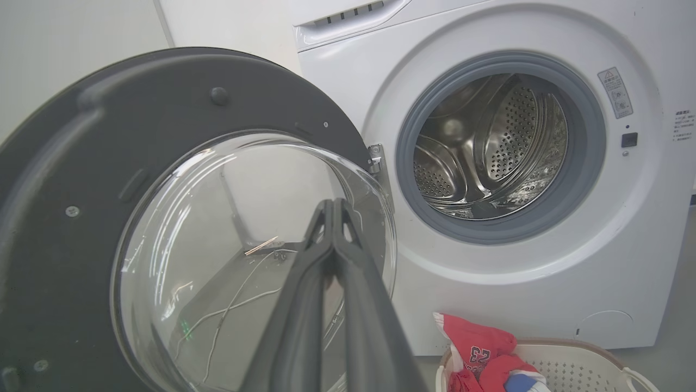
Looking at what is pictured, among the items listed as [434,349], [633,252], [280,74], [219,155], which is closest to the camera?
[219,155]

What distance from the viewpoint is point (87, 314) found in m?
0.181

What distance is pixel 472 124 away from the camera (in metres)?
0.800

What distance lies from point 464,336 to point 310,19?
62.9cm

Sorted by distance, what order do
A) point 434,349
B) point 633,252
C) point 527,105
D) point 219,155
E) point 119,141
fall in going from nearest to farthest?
point 119,141 → point 219,155 → point 633,252 → point 434,349 → point 527,105

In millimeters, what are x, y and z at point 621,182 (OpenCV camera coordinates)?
(471, -13, 434)

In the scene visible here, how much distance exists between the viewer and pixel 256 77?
11.25 inches

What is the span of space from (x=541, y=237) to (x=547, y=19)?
1.209 feet

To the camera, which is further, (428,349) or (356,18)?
(428,349)

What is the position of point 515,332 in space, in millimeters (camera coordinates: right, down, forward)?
(364, 306, 559)

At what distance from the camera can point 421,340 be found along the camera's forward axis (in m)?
0.616

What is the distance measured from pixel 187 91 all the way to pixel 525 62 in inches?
18.26

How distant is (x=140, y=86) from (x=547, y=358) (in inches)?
28.63

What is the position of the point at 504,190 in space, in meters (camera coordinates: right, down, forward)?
(0.497, 0.003, 0.829)

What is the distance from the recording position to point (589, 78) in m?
0.394

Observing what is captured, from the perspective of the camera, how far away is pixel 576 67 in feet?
1.286

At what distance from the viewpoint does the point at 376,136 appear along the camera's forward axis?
0.493 meters

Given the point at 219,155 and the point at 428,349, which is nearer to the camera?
the point at 219,155

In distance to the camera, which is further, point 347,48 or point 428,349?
point 428,349

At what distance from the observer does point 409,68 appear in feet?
1.451

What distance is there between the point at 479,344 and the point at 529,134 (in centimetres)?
61.0

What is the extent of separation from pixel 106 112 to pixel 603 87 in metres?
0.623

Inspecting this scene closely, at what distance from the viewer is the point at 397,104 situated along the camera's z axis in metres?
0.468
